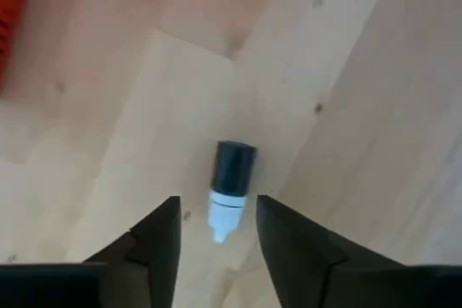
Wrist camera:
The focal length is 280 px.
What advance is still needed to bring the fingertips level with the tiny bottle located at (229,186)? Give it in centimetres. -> 1.6
